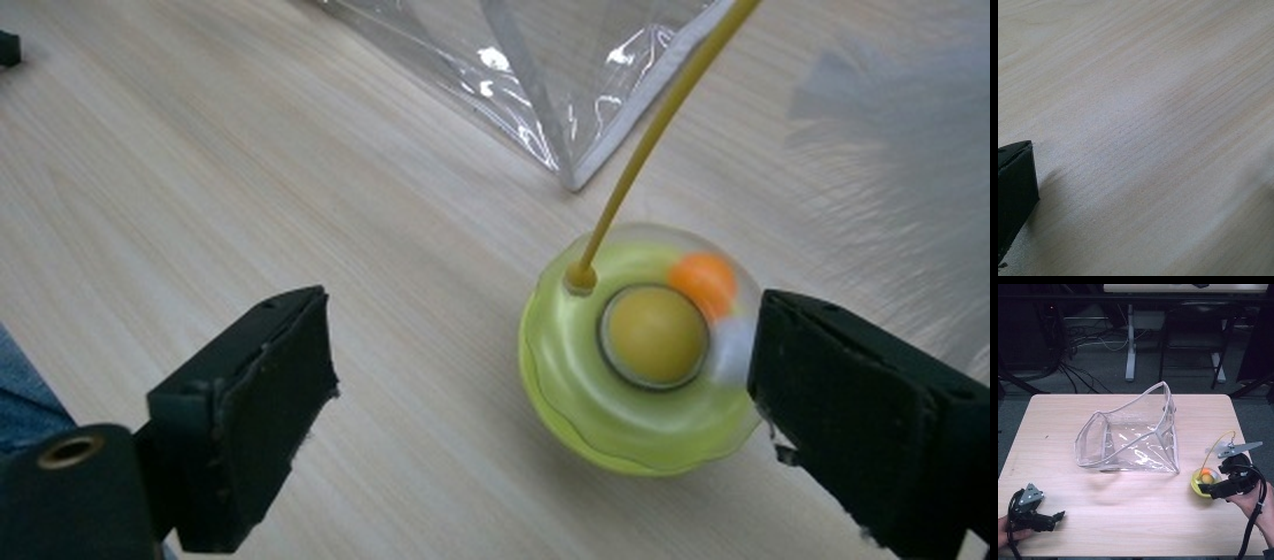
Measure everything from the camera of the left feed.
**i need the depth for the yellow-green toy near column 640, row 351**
Approximately 16.0 cm.

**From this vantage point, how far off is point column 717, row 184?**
24.1 cm.

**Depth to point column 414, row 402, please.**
Close to 22.2 cm.

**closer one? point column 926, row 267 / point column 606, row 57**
Point column 926, row 267 is nearer the lens.

